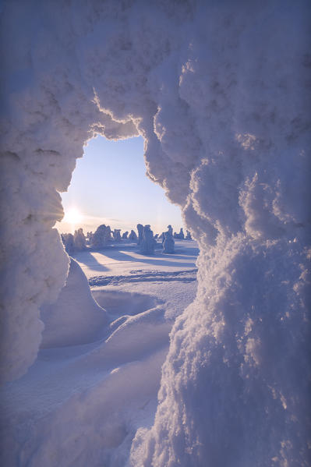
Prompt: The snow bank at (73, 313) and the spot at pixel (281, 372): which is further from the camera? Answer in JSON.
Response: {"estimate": "snow bank at (73, 313)"}

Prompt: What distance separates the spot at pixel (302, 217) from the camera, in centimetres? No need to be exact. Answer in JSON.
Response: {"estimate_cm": 192}

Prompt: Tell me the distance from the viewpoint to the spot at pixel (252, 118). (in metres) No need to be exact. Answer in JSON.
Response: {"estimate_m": 2.01}

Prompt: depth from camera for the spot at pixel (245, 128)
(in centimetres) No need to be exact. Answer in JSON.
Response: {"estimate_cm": 203}

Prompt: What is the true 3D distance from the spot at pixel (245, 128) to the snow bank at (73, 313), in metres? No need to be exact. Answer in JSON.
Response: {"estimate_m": 3.71}

